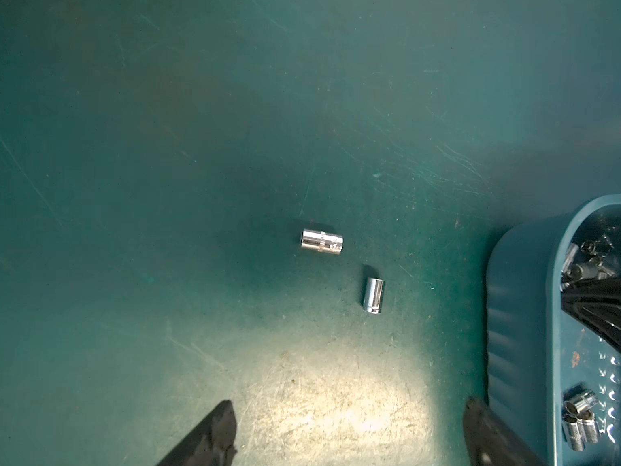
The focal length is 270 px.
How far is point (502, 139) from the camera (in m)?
0.209
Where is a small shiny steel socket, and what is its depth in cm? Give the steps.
Pixel: (317, 240)
Opposite edges: (301, 238), (342, 245)
Apparent size = sqrt((342 - 301)^2 + (245 - 238)^2) = 42 px
Real size: about 2.5 cm
Distance = focal length * real size / apparent size = 270 * 2.5 / 42 = 16.1 cm
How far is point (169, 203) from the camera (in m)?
0.148
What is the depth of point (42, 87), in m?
0.132
